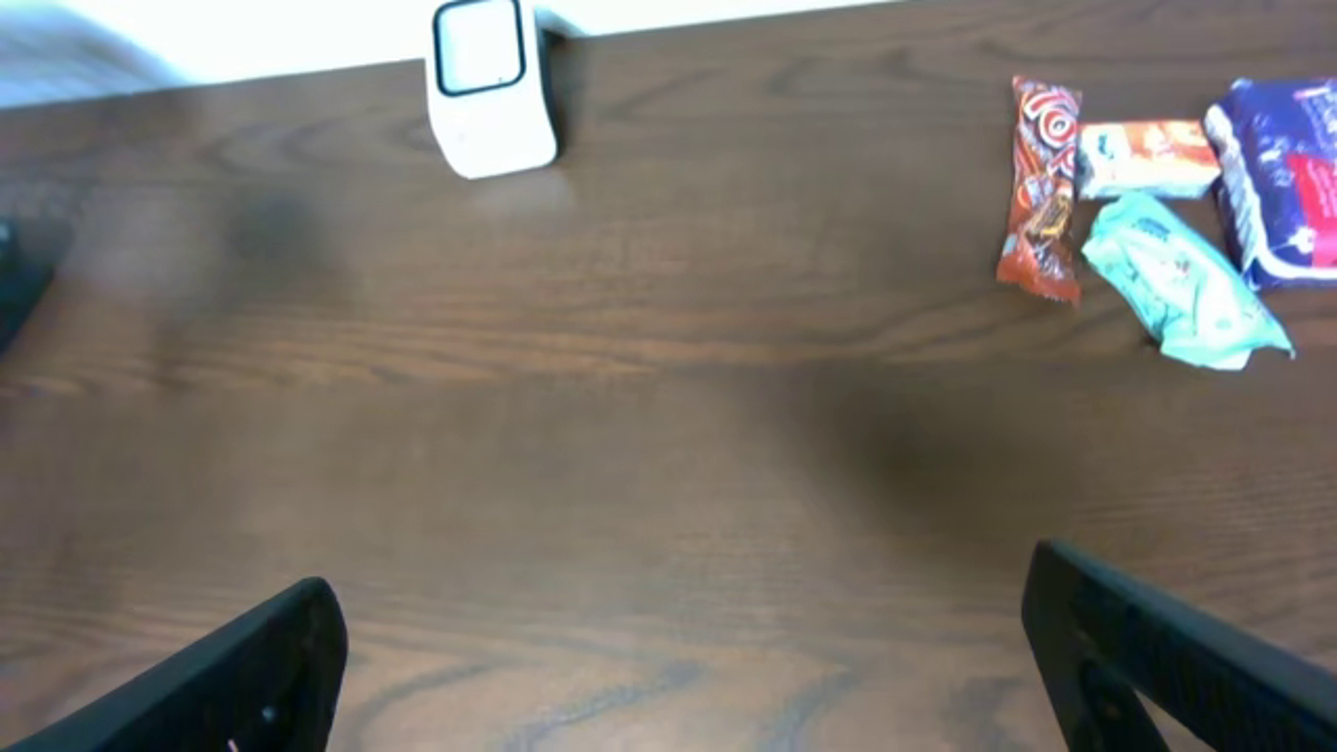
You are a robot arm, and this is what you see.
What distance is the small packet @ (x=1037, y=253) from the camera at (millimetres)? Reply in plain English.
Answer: The estimated depth of the small packet @ (x=1037, y=253) from the camera is 411 mm.
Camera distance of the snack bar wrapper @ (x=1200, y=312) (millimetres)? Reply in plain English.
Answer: From the viewpoint of this photo, the snack bar wrapper @ (x=1200, y=312) is 366 mm away.
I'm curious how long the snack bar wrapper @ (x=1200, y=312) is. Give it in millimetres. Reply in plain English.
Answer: The true length of the snack bar wrapper @ (x=1200, y=312), not its pixel size, is 116 mm.
